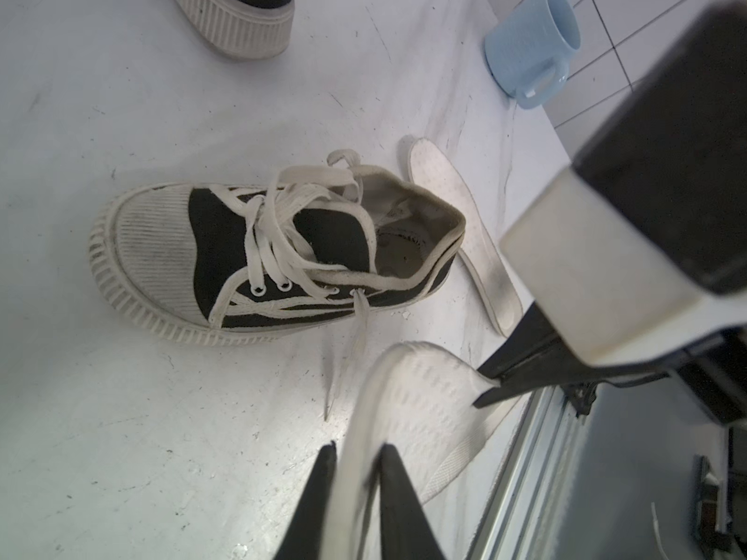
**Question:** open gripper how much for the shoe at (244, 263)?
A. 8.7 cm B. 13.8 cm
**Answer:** A

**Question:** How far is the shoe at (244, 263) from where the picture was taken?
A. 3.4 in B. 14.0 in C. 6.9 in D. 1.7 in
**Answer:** C

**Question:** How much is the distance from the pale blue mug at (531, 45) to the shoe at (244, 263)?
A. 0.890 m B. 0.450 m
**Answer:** B

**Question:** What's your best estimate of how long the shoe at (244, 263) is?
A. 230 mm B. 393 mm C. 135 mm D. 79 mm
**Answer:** A

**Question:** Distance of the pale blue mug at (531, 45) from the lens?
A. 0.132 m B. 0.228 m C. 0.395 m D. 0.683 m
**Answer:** C

